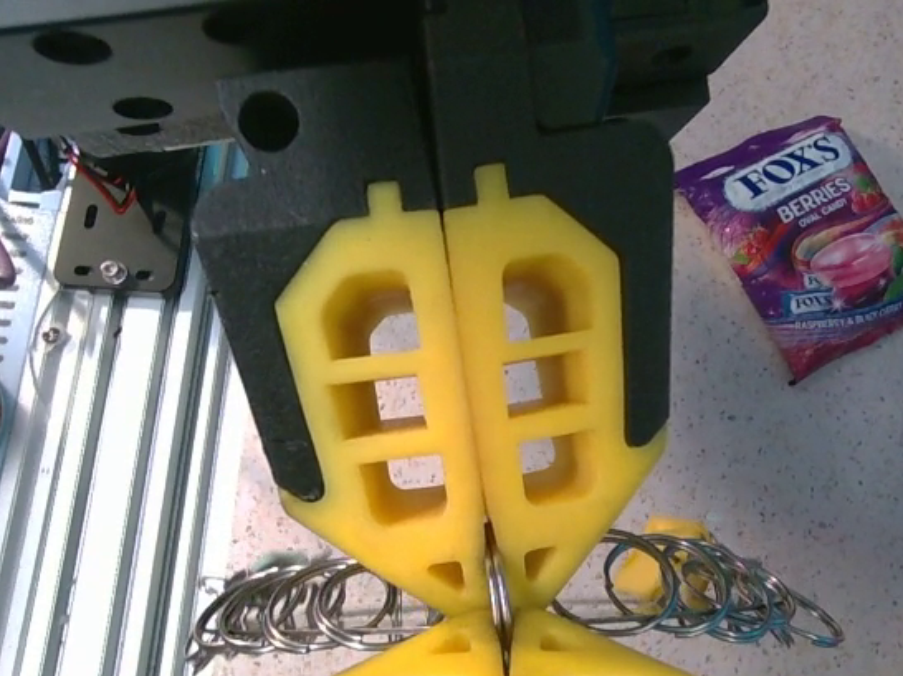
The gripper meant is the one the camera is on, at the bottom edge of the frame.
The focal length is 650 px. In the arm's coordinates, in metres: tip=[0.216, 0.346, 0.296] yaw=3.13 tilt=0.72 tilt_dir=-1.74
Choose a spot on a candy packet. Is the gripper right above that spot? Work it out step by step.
Candy packet: at (811, 248)
Spot straight below the gripper: (440, 590)
Gap right in the image ≈ 0.233 m
Gap up in the image ≈ 0.207 m
Image right, in the arm's axes = (cos(yaw), sin(yaw)) = (cos(3.13), sin(3.13)) = (-1.000, 0.012)
Image up, in the arm's axes = (-sin(yaw), cos(yaw)) = (-0.012, -1.000)
Move = gap right × image right + gap up × image up = 0.233 × (-1.000, 0.012) + 0.207 × (-0.012, -1.000) = (-0.235, -0.204) m
Goal = tip + move = (0.216, 0.346) + (-0.235, -0.204) = (-0.019, 0.142) m
Length of the move = √((-0.235)² + (-0.204)²) = 0.311 m
Lined up (within 0.02 m)? 0.311 ≥ 0.02, so no
